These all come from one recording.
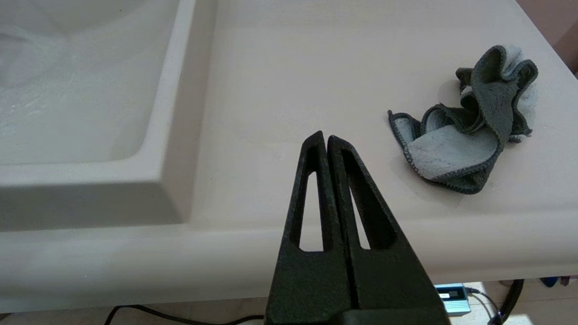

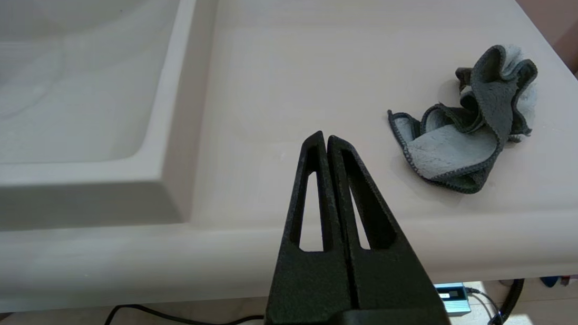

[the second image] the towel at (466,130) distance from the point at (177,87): 22cm
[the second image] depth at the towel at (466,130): 25cm
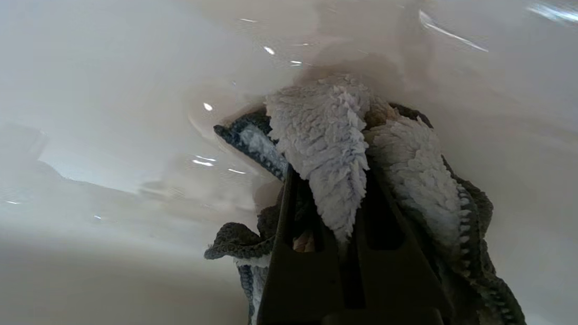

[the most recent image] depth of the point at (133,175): 15cm
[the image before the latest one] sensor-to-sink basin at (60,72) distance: 41cm
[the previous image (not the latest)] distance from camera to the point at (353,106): 32cm
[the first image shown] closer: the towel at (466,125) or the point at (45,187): the point at (45,187)
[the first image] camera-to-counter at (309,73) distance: 34cm
